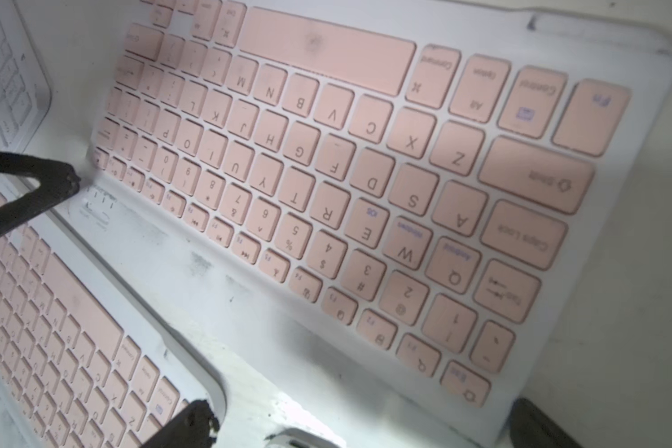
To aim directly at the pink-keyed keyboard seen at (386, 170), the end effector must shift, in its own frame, up.
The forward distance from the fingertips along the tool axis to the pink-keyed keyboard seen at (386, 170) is 5.2 cm.
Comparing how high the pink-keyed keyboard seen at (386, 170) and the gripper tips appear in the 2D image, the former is higher.
